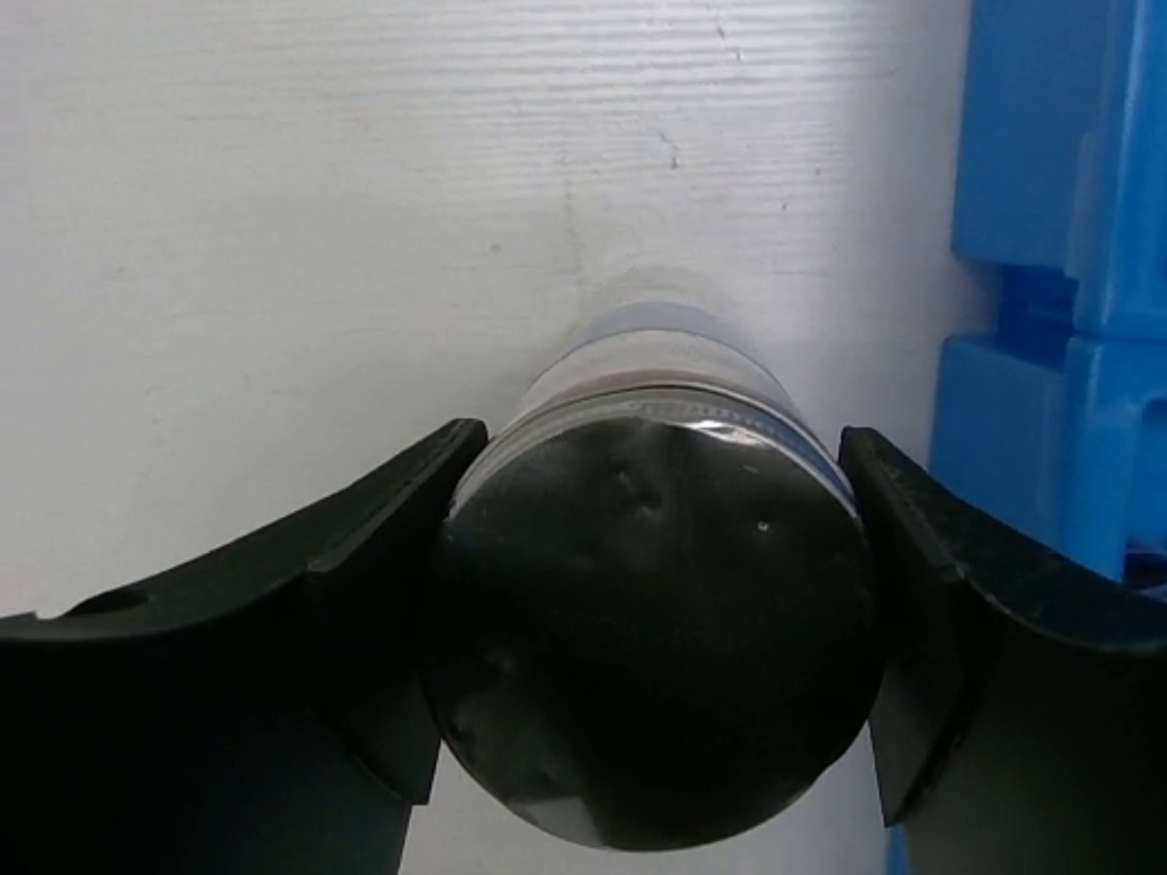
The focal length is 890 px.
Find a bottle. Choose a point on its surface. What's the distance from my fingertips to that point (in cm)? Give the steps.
Where the fingertips would meet: at (661, 445), depth: about 14.9 cm
Bottle: at (655, 664), depth: about 10.3 cm
Ahead = object depth - fingertip depth = 10.3 - 14.9 = -4.6 cm
Right of the fingertips: about 0.1 cm
Down from the fingertips: about 2.1 cm
Straight-line distance = sqrt(ahead^2 + right^2 + down^2) = sqrt((-4.6)^2 + 0.1^2 + 2.1^2) = 5.1 cm
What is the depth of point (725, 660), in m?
0.103
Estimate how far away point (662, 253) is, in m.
0.267
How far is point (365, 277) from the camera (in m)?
0.261
